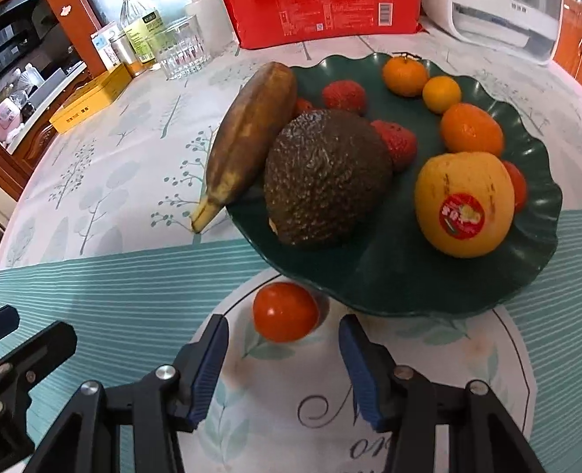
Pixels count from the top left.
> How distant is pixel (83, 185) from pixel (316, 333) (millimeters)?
301 mm
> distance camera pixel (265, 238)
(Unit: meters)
0.13 m
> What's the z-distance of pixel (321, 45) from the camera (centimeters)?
30 cm
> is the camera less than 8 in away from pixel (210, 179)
yep
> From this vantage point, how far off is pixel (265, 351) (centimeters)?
13 cm
